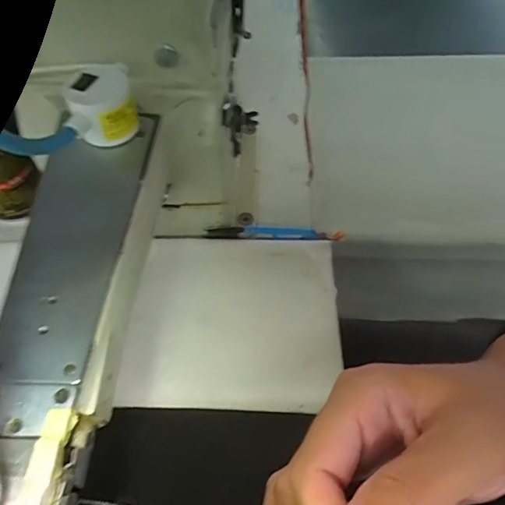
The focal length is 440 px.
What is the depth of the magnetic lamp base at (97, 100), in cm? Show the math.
Opposite edges: (91, 65), (113, 147)
True span ≈ 4.9 cm
Span in the image = √((113 - 91)² + (147 - 65)²) = 85 px
Depth = focal length × true span / span in the image = 440 × 4.9 / 85 = 25.4 cm
